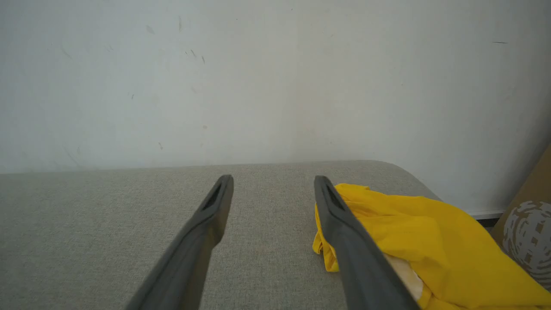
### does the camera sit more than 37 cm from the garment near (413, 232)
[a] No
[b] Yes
a

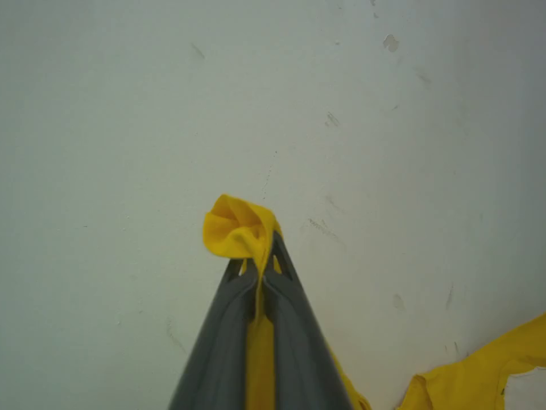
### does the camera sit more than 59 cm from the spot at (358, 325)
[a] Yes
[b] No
b

